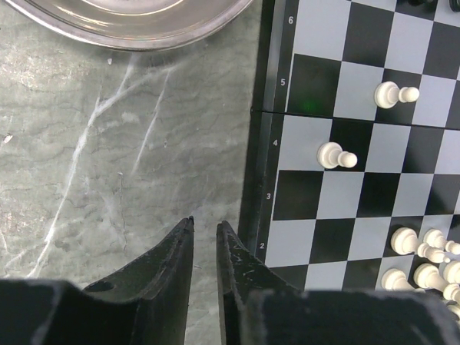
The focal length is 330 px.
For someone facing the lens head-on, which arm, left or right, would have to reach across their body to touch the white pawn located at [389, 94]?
Right.
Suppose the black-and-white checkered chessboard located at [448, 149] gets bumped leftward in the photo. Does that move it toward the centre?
Yes.
